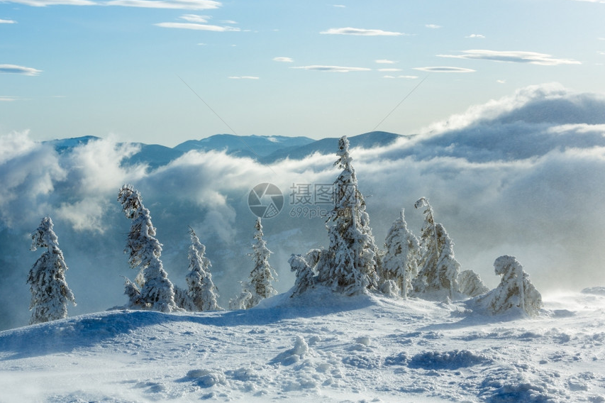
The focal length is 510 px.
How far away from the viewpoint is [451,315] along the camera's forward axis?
25.8 meters

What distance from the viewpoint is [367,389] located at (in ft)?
43.5

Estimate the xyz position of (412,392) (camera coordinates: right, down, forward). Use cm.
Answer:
(285, 494, 1312)

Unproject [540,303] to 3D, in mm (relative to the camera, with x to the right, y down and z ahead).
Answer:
(11814, 5065, 25134)

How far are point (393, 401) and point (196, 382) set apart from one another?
5.22m

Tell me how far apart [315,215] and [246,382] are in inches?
1264

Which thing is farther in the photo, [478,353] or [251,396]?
[478,353]

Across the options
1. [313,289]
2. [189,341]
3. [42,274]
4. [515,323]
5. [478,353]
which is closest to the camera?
[478,353]

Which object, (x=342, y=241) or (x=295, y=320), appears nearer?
(x=295, y=320)

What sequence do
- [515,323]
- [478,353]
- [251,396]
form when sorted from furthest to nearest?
[515,323] → [478,353] → [251,396]

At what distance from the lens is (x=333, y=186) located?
103ft

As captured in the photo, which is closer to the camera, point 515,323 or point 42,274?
point 515,323

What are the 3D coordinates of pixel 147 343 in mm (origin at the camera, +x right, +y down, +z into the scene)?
(-5598, 5154, 18319)

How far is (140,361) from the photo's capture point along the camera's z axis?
16444 millimetres

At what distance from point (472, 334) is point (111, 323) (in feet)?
45.2

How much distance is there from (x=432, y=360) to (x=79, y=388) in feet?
32.3

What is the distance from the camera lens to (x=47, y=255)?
3598cm

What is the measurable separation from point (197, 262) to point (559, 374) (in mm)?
34191

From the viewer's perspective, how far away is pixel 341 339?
18.8 m

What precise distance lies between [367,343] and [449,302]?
1763 cm

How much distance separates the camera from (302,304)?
28237mm

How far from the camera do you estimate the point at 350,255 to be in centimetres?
3042

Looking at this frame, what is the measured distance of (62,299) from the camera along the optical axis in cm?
3677
